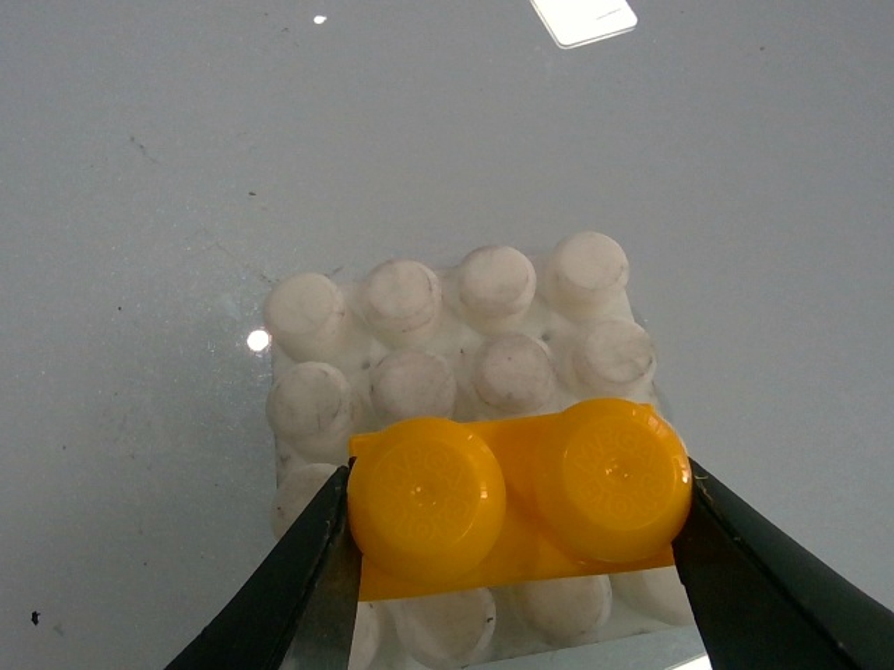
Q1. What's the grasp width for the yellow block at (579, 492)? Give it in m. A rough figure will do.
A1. Probably around 0.03 m.

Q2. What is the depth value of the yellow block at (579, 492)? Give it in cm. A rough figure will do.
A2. About 8 cm from the camera.

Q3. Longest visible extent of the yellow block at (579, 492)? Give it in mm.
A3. I'd say 53 mm.

